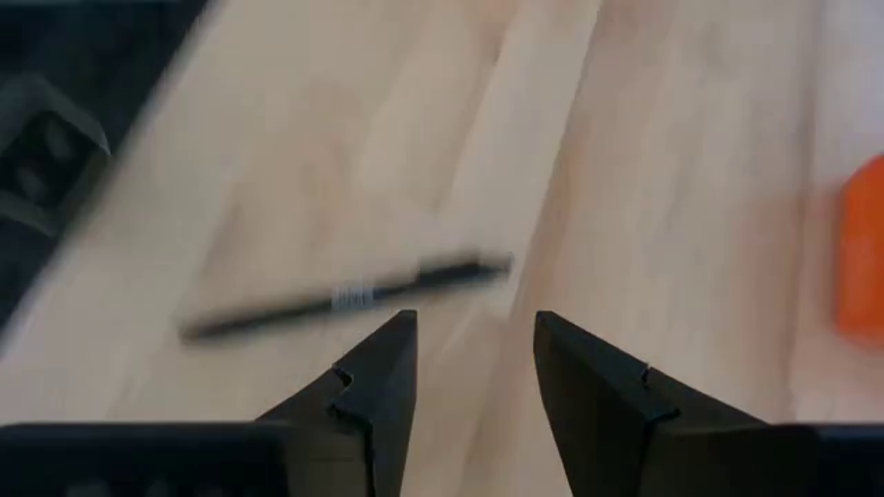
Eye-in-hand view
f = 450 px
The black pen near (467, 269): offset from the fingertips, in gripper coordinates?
Right 0.2cm, down 2.2cm, forward 8.8cm

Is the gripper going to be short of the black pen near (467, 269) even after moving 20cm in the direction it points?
No

